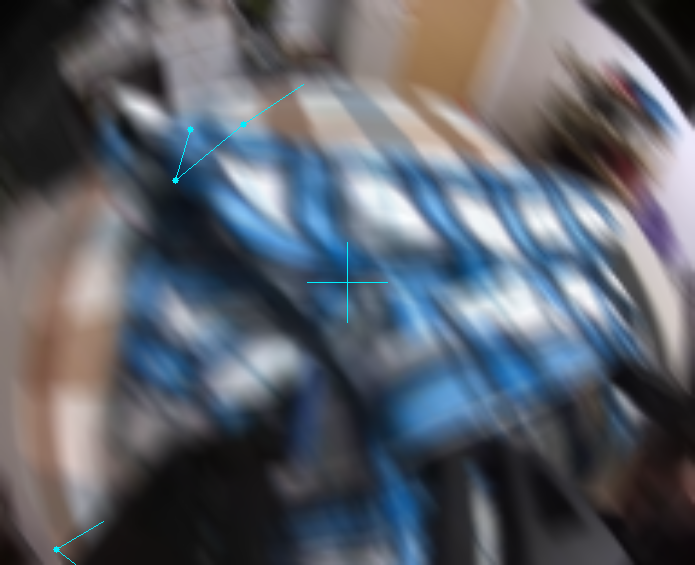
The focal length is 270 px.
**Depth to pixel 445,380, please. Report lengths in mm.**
76 millimeters

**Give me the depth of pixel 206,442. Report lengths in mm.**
62 millimeters

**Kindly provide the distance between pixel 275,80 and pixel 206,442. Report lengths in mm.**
1061 millimeters

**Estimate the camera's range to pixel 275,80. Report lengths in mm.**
702 millimeters

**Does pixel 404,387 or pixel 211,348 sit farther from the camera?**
Pixel 211,348

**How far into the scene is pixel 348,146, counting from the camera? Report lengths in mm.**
260 millimeters

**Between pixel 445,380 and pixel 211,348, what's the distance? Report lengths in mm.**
100 millimeters

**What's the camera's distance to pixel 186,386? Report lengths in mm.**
99 millimeters

